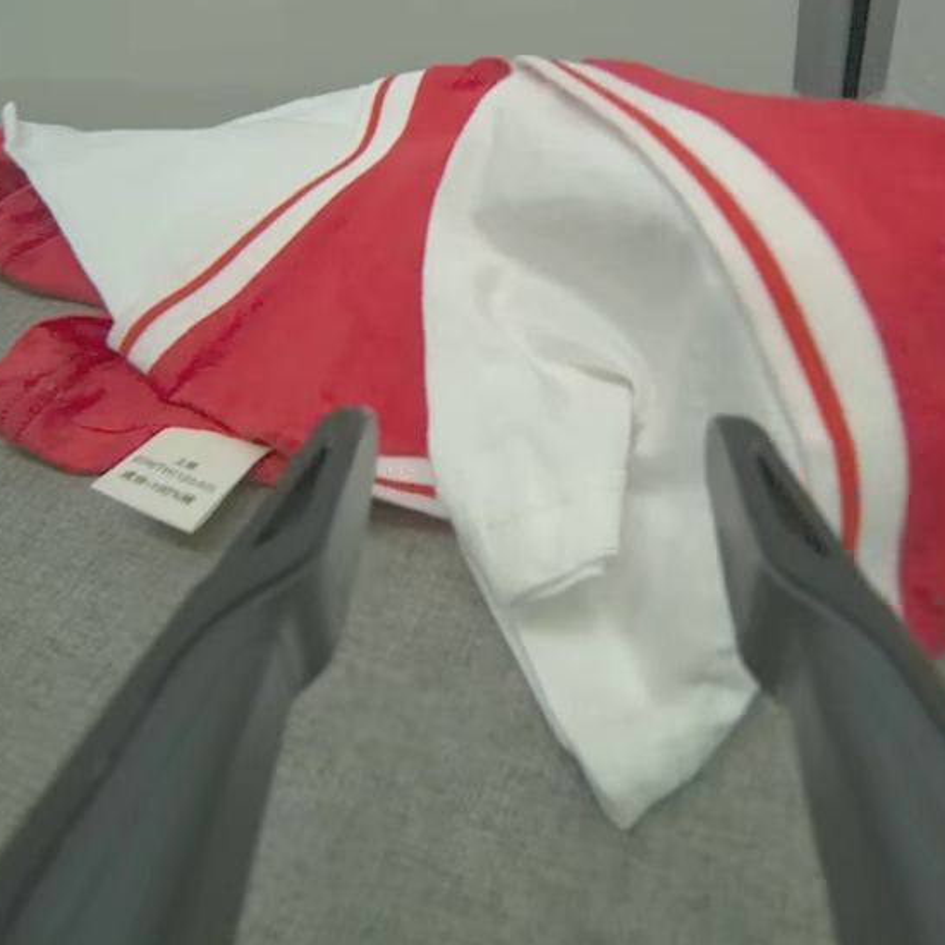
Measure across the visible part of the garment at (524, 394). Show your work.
Real size ≈ 12.6 cm
Edge pixels: (513, 64), (534, 693)
Size in the image = √((534 − 513)² + (693 − 64)²) = 629 px
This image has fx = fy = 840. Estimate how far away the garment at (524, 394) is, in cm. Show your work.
Distance = focal length × real size / size in the image = 840 × 12.6 / 629 = 16.8 cm
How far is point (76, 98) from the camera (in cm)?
45.8
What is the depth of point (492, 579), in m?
0.15
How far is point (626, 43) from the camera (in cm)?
62.8
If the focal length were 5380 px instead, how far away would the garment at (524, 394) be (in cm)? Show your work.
Distance = focal length × real size / size in the image = 5380 × 12.6 / 629 = 107.8 cm
